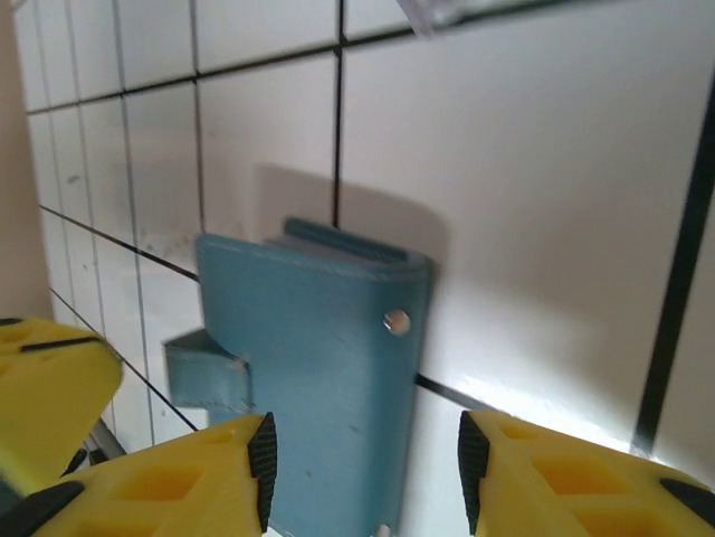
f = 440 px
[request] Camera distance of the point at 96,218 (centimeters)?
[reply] 35.5
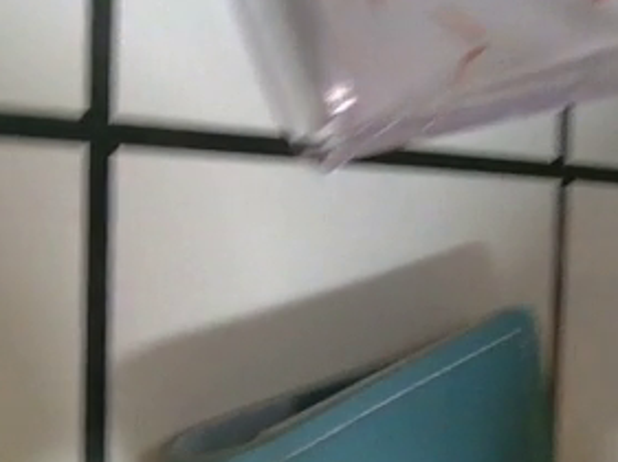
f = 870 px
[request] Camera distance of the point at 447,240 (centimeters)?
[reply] 15.3
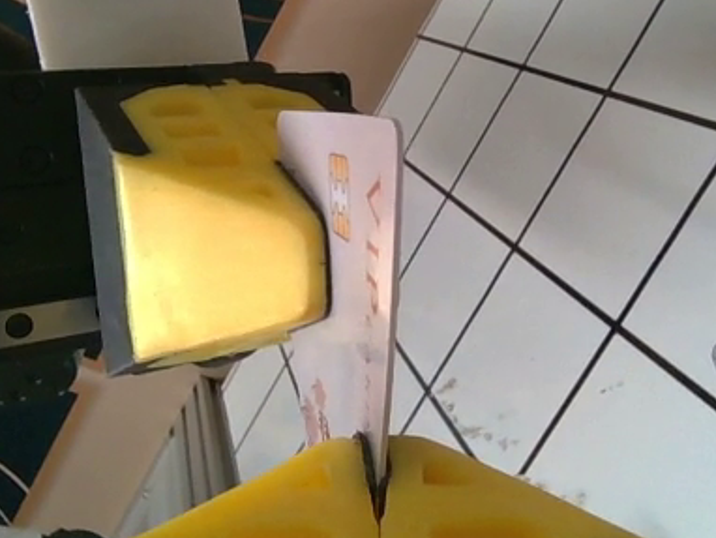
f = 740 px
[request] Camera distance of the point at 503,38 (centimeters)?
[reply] 53.2
